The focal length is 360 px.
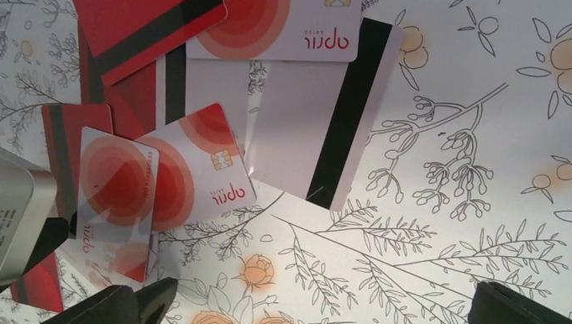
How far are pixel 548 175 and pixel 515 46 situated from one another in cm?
5.2

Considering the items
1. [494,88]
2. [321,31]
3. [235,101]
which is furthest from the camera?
[235,101]

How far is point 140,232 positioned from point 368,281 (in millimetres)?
134

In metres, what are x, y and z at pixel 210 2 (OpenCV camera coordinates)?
(-0.036, -0.076, 0.175)

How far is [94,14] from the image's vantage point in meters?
0.202

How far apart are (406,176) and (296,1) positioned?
0.091 m

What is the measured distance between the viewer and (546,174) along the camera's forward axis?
5.34 inches

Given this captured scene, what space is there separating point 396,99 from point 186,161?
11.3 centimetres

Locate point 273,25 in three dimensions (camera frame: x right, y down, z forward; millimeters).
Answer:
(-6, -62, 166)

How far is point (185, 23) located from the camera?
0.598 feet

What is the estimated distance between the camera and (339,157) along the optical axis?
6.49 inches

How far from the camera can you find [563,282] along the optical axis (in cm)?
13.9

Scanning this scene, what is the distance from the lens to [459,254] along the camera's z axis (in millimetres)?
152

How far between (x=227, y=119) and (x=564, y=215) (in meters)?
0.152

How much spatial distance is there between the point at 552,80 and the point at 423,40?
4.9 centimetres

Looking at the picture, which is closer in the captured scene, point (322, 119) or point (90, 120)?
point (322, 119)

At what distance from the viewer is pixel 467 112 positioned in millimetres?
143

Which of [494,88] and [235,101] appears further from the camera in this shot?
[235,101]

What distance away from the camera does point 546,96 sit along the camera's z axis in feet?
0.433

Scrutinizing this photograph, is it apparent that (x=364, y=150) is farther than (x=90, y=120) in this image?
No

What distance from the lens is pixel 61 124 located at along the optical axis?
225mm

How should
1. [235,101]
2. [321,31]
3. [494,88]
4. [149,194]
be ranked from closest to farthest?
[494,88], [321,31], [235,101], [149,194]

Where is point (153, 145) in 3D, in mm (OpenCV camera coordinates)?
(-73, -9, 202)
